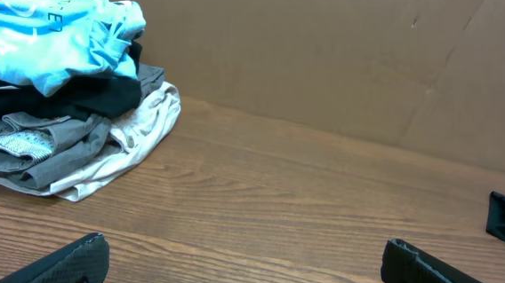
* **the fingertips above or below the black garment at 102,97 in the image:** Below
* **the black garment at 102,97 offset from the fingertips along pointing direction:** 25.1 cm
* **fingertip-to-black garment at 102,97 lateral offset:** Left: 16.6 cm
